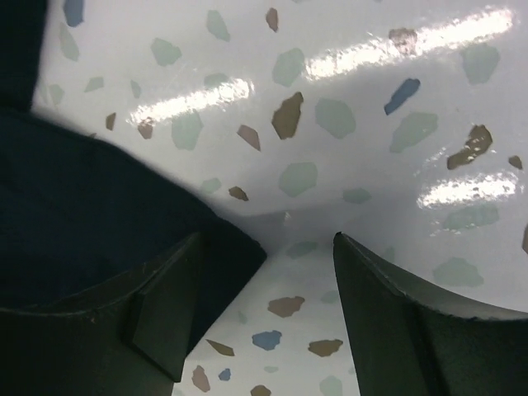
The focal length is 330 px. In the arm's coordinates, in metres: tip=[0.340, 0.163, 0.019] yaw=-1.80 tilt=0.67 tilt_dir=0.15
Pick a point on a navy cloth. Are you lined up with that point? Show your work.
Navy cloth: at (87, 214)
Spot straight below the gripper: (274, 234)
Gap right in the image ≈ -0.106 m
Gap up in the image ≈ 0.005 m
Image right, in the arm's axes = (cos(yaw), sin(yaw)) = (cos(-1.80), sin(-1.80)) = (-0.227, -0.974)
Image up, in the arm's axes = (-sin(yaw), cos(yaw)) = (0.974, -0.227)
Move = gap right × image right + gap up × image up = -0.106 × (-0.227, -0.974) + 0.005 × (0.974, -0.227) = (0.029, 0.102) m
New position = tip + move = (0.340, 0.163) + (0.029, 0.102) = (0.369, 0.265) m
Length of the move = √(0.029² + 0.102²) = 0.106 m
Lined up (within 0.02 m)? 0.106 ≥ 0.02, so no
